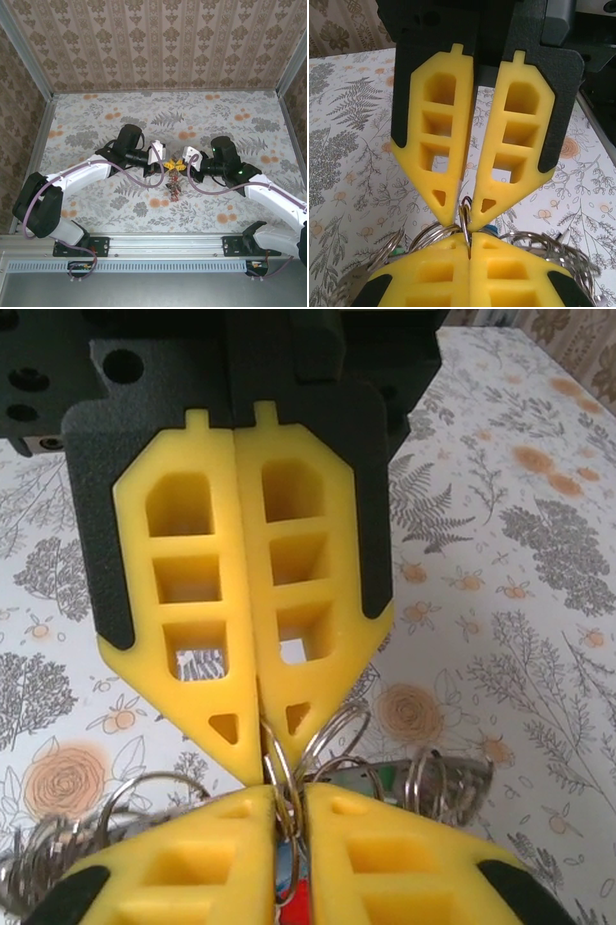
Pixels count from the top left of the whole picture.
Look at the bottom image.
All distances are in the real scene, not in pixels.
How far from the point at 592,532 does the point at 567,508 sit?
32 mm

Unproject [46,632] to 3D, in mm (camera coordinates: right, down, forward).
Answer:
(-159, 10, 296)

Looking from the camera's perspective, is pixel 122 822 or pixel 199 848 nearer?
pixel 199 848

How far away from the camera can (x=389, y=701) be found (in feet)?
1.014

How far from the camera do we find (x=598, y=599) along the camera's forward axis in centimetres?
39.4

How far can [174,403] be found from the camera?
0.260 feet

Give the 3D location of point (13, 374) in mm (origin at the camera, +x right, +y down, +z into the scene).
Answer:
(-53, -44, 87)

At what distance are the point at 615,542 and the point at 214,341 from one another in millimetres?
457

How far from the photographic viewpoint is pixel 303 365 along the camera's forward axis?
3.24 inches

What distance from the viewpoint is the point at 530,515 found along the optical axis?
445 mm

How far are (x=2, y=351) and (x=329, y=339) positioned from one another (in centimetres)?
5.5

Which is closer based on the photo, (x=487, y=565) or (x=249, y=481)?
(x=249, y=481)

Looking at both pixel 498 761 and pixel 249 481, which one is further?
pixel 498 761

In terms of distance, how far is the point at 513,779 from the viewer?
0.959 ft

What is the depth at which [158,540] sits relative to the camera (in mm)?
81

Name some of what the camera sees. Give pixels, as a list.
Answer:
- keys [386,773]
- keyring [418,782]

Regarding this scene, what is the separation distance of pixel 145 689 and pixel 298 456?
4.7cm

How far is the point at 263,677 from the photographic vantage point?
0.289ft
